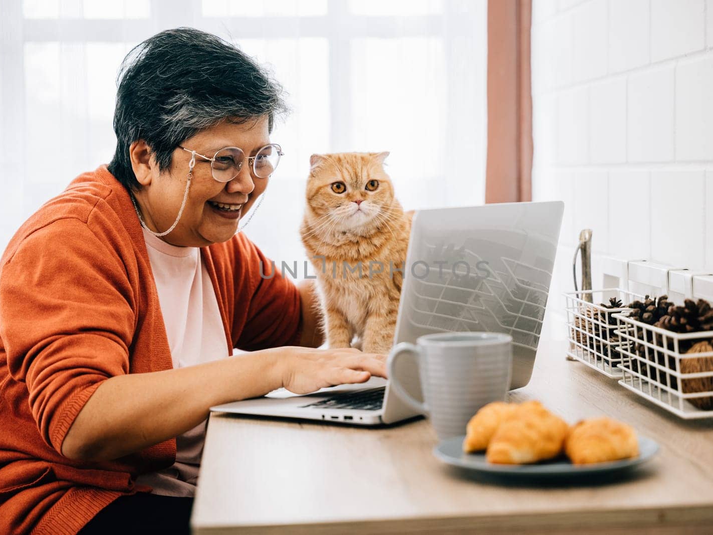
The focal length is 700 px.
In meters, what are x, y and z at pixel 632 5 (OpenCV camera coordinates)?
(0.54, -0.52, 1.38)

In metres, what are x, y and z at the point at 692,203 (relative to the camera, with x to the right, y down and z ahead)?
(0.56, -0.11, 1.17)

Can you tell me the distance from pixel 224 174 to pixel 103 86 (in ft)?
3.43

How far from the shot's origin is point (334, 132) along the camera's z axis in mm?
2197

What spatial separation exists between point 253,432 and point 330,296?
1.87 ft

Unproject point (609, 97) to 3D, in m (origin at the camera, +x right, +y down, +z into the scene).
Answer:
(0.55, -0.37, 1.51)

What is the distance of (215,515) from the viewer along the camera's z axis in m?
0.62

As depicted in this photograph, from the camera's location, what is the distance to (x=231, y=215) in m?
1.38

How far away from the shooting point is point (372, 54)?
218 centimetres

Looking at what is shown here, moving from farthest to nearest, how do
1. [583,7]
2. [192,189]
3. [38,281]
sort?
1. [583,7]
2. [192,189]
3. [38,281]

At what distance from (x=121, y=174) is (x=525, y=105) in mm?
1276

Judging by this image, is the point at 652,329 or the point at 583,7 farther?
the point at 583,7

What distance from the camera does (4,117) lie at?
211 centimetres

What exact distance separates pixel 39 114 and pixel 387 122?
3.44 feet

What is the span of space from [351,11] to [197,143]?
42.4 inches

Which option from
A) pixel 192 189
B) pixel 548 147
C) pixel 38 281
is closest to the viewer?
pixel 38 281

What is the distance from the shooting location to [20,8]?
2078mm

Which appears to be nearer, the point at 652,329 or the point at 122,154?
the point at 652,329

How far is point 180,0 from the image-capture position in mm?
2107

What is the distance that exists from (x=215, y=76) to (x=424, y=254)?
2.13 ft

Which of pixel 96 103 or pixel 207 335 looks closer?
pixel 207 335

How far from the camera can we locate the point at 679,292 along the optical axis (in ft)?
3.75

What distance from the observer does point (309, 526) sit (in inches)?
23.8
